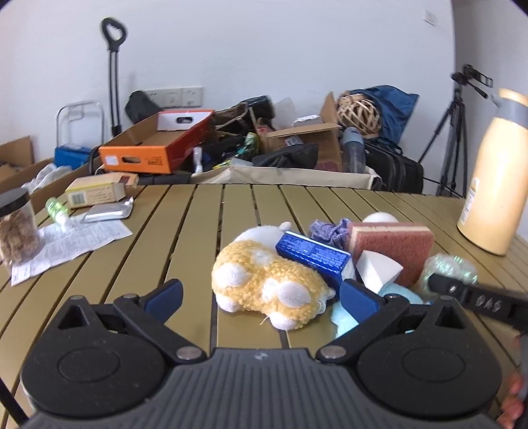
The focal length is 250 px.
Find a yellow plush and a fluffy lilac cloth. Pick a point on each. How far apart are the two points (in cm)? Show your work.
Yellow plush: at (251, 279), depth ≈ 19.3 cm
Fluffy lilac cloth: at (330, 234), depth ≈ 25.7 cm
Gap in the image plane ≈ 8.7 cm
Depth gap = 25.7 − 19.3 = 6.4 cm
Straight-line distance = √(gap in the image plane² + depth gap²) = √(8.7² + 6.4²) = 10.8 cm
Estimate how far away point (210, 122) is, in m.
0.732
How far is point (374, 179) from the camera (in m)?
0.615
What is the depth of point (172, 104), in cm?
93.0
